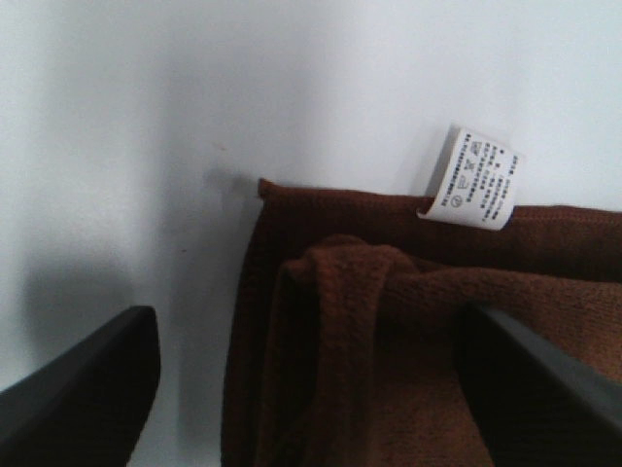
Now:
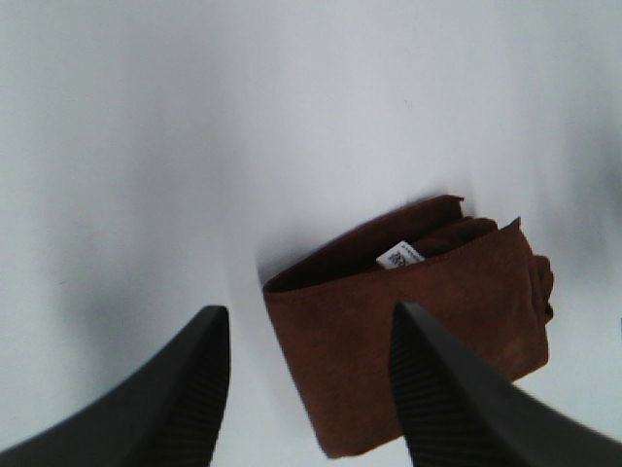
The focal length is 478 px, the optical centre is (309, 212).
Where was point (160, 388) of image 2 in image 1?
on the gripper
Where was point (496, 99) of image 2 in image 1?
out of view
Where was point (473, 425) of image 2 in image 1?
on the gripper
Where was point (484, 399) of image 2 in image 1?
on the gripper
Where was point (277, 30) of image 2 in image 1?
out of view
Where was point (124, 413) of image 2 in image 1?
on the gripper
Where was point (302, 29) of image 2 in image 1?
out of view
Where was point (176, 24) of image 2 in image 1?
out of view
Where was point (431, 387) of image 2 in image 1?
on the gripper
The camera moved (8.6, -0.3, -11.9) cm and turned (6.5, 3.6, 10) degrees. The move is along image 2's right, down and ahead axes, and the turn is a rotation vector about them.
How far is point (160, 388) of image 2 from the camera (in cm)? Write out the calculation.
Match in image 1: it moves with the camera, so can't triangulate
Depth: about 8.0 cm
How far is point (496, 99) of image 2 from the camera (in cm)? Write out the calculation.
Match in image 1: out of view, so can't triangulate
Depth: about 35.9 cm
